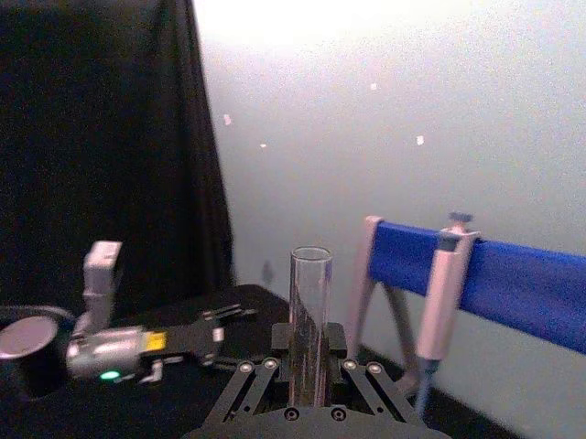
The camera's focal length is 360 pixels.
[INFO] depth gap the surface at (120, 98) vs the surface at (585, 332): 69 cm
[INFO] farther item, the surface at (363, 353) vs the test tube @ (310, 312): the surface at (363, 353)
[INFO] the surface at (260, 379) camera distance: 13 cm
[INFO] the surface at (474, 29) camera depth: 40 cm
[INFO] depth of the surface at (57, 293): 92 cm
